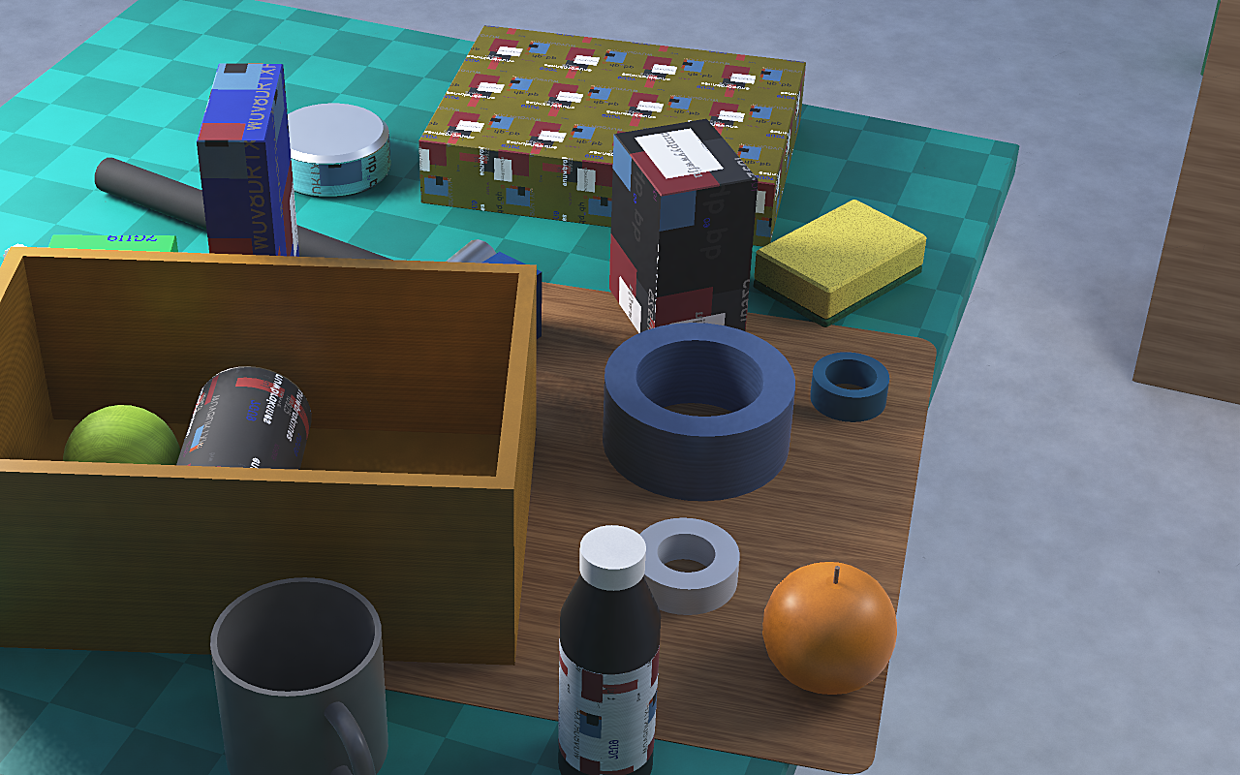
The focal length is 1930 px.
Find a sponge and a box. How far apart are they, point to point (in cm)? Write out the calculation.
Sponge: pixel (839, 263), depth ~ 127.6 cm
Box: pixel (681, 227), depth ~ 118.6 cm
Gap in the image plane ~ 10.9 cm
Depth gap = 127.6 - 118.6 = 9.0 cm
Straight-line distance = sqrt(gap in the image plane**2 + depth gap**2) = sqrt(10.9**2 + 9.0**2) = 14.1 cm
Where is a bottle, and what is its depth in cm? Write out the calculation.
Location: (608, 660)
Edges: (560, 649), (659, 651)
Apparent size = sqrt((659 - 560)**2 + (651 - 649)**2) = 99 px
Physical size ~ 4.6 cm
Distance = focal length * physical size / apparent size = 1930 * 4.6 / 99 = 89.7 cm
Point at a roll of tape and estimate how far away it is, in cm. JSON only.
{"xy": [695, 547], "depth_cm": 107.5}
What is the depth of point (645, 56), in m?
1.460
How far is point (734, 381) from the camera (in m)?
1.178
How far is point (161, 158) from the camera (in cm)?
142.0
